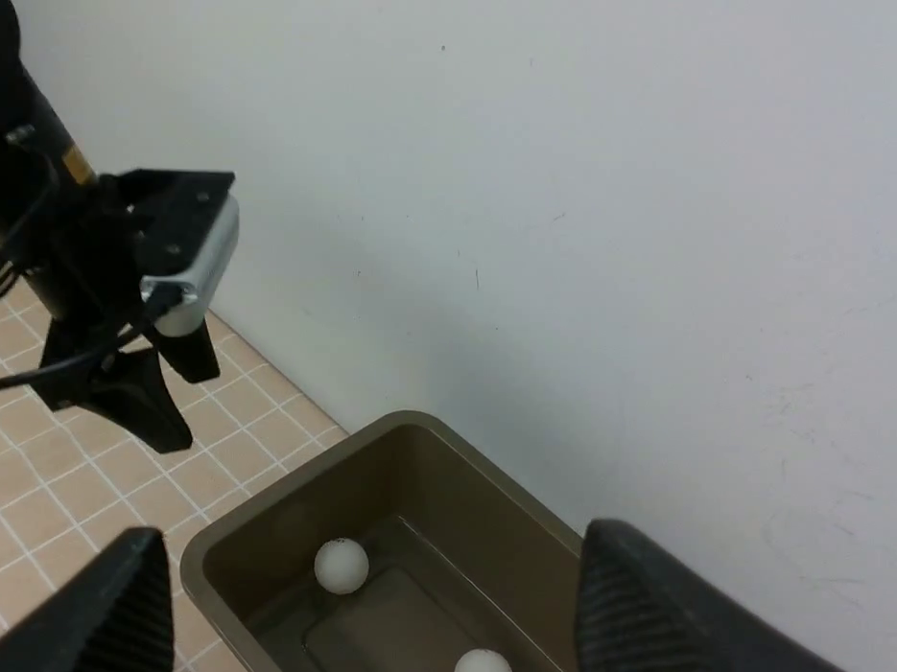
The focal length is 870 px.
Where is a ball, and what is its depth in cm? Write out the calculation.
Location: (341, 564)
Opposite edges: (341, 539), (341, 594)
Span in the image = 594 - 539 = 55 px
Real span ≈ 4.0 cm
Depth = focal length × real span / span in the image = 870 × 4.0 / 55 = 63.3 cm
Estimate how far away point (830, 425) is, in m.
0.426
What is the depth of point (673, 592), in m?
0.093
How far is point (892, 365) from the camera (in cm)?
39.0
